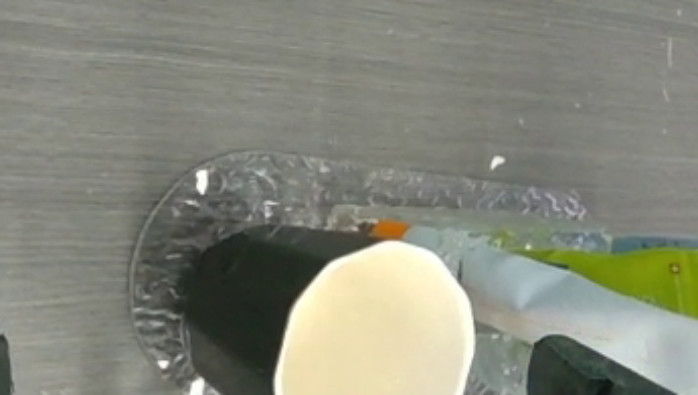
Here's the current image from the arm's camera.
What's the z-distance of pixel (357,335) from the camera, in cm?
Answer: 29.8 centimetres
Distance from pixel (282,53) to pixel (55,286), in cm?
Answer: 14.5 centimetres
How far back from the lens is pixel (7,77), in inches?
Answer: 13.1 inches
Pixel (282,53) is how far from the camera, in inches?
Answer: 15.8 inches
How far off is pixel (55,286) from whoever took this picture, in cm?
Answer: 35.0 centimetres
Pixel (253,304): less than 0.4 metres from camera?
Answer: yes
